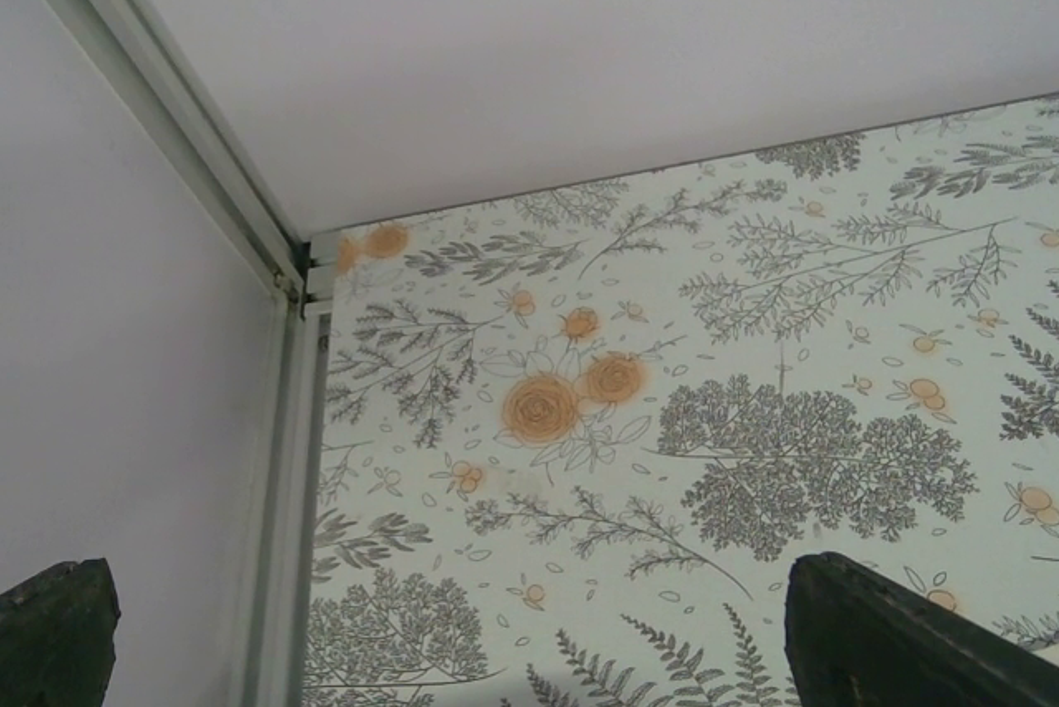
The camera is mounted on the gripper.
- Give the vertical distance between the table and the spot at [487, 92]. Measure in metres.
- 0.069 meters
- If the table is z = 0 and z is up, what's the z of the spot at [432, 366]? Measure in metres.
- 0.000 meters
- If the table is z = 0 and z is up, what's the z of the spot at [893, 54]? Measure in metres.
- 0.039 meters
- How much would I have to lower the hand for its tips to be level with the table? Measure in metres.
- 0.240 meters
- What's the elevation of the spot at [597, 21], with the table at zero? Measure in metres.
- 0.098 meters
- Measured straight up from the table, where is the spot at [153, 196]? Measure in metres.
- 0.100 meters
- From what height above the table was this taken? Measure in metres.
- 0.335 meters
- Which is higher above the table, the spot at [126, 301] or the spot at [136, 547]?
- The spot at [126, 301]
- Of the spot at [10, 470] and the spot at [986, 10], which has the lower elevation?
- The spot at [986, 10]
